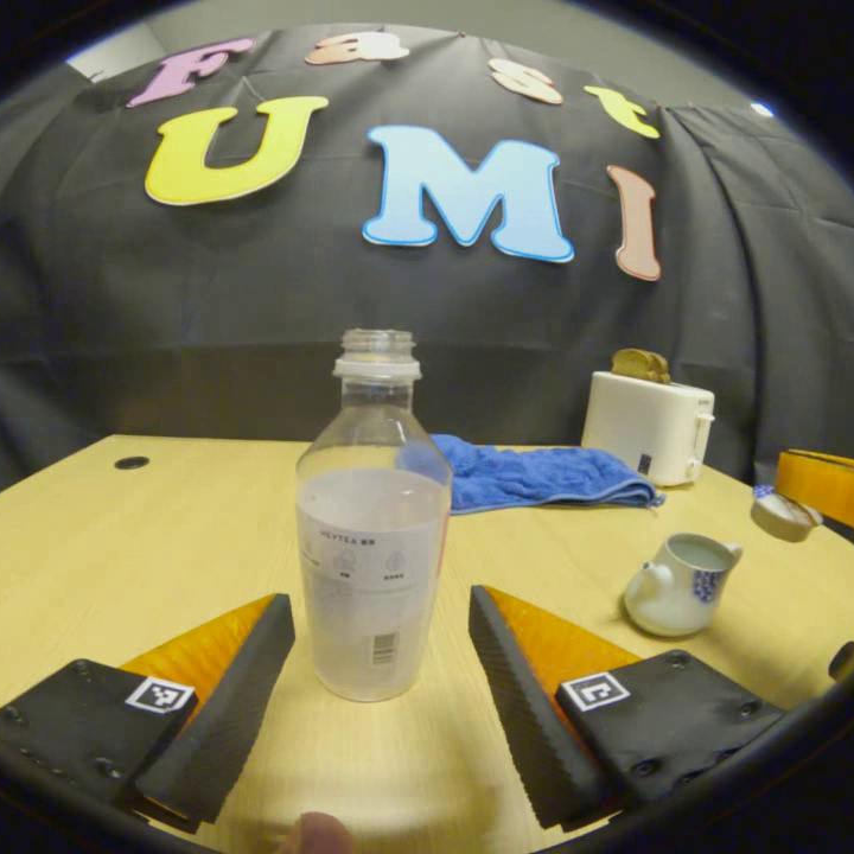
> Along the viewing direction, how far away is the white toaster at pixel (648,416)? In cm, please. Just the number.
46.6
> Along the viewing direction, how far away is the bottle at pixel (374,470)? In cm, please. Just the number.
12.9
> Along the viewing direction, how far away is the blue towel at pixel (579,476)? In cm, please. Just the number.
45.1
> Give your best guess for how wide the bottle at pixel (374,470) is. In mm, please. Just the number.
57
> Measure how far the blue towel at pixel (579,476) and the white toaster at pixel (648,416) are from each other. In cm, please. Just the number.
17.2
